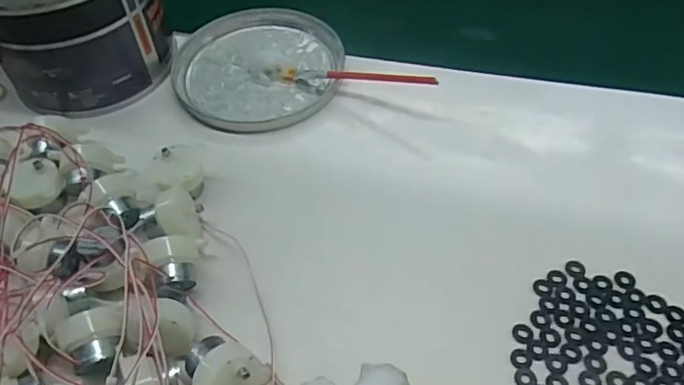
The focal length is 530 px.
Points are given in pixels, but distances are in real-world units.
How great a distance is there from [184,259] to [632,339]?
238mm

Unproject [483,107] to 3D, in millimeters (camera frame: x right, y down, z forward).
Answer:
(99, -59, 380)

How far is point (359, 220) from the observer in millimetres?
330

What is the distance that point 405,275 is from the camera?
12.01 inches

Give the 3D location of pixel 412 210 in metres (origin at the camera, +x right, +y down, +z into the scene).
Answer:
(0.044, 0.011, 0.334)

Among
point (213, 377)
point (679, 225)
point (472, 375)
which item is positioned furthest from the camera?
point (679, 225)

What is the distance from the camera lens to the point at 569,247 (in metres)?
0.311

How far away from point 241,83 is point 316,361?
0.226 meters

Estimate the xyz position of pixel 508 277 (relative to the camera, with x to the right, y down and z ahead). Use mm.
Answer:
(93, 48, 300)

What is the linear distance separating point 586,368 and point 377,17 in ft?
2.812

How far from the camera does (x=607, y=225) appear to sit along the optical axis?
32.1 centimetres

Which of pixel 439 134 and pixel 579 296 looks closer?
pixel 579 296

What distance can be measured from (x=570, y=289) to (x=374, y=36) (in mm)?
811

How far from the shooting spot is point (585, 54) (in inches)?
38.89

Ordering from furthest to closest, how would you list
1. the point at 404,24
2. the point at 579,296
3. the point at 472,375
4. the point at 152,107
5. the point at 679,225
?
1. the point at 404,24
2. the point at 152,107
3. the point at 679,225
4. the point at 579,296
5. the point at 472,375

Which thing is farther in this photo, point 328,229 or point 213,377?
point 328,229

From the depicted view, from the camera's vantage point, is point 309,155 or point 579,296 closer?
point 579,296

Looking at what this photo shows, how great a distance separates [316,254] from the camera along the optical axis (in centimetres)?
31.2

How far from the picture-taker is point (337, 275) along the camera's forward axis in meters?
0.304

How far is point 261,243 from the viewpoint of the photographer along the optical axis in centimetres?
31.1

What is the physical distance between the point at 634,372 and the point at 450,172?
0.151 metres

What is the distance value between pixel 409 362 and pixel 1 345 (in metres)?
0.197

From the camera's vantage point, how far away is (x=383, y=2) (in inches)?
39.73
